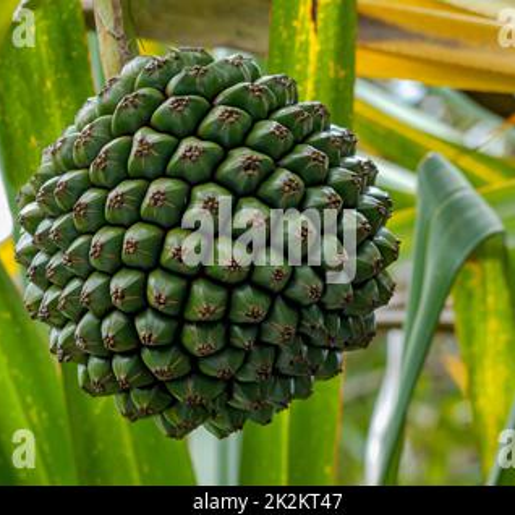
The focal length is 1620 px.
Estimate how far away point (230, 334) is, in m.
0.74
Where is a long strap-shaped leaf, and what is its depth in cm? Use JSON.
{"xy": [433, 282], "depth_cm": 93.6}
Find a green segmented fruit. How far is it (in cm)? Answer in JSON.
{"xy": [151, 240], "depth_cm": 73.1}
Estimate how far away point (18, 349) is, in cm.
101.9
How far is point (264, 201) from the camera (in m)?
0.73
